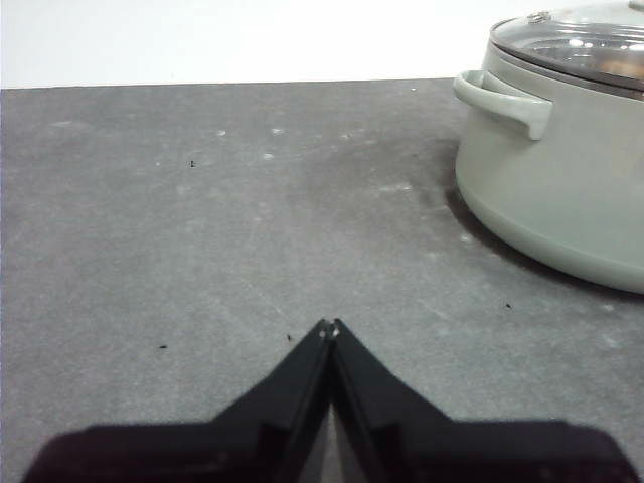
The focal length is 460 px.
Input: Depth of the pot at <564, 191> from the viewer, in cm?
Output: Close to 28.3 cm.
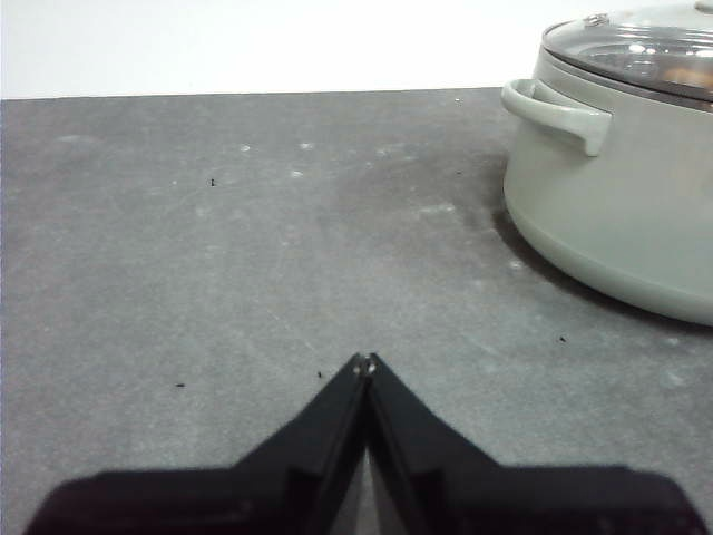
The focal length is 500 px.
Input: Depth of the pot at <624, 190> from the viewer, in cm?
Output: Close to 27.8 cm.
